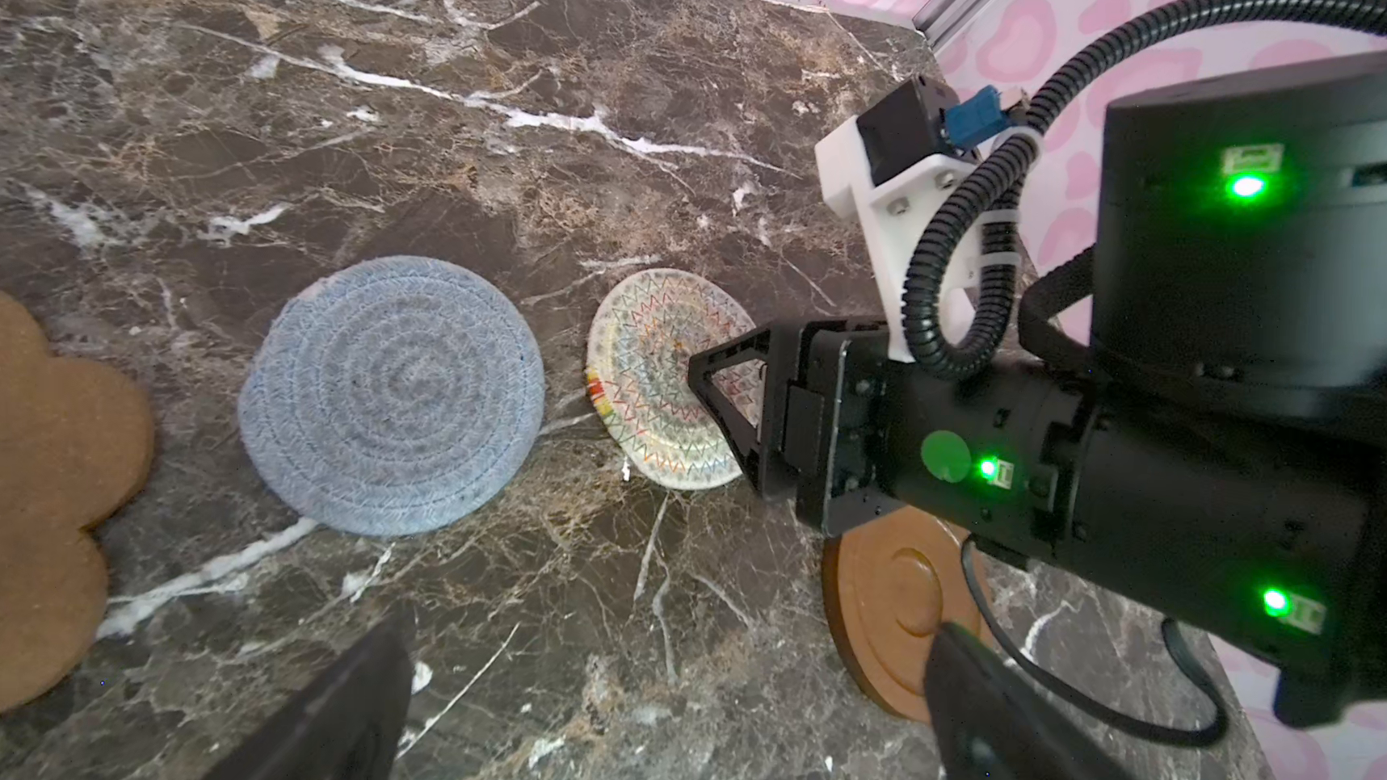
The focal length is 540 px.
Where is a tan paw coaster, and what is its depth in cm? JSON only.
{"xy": [28, 426], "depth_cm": 16.4}
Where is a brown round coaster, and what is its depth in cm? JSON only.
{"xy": [895, 591], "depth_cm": 28.3}
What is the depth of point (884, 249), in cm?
18.9
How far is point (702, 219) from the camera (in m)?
0.321
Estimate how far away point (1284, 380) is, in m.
0.104
